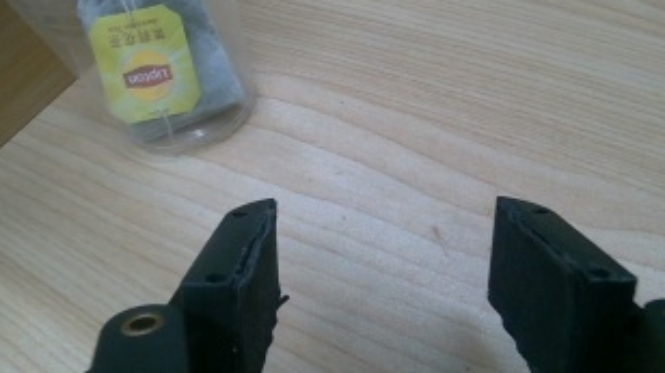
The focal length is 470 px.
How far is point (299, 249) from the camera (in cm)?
13.5
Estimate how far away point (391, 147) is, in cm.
15.2
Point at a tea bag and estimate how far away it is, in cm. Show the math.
Location: (167, 72)
Endpoints: (99, 61), (207, 12)
Apparent span = √((207 - 99)² + (61 - 12)²) = 119 px
Actual span ≈ 3.6 cm
Depth = focal length × actual span / apparent span = 470 × 3.6 / 119 = 14.2 cm
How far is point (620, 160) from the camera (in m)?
0.142
